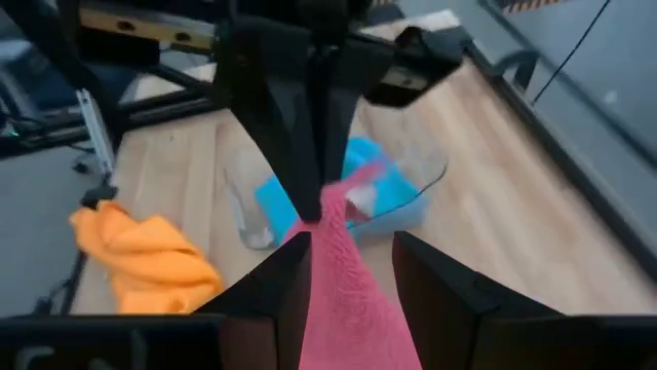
1. The orange towel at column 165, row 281 left of the gripper?
1: No
2: Yes
2
2. How should the TCP move vertically in its camera image, up or down, to point straight at the orange towel?
1: up
2: down
2
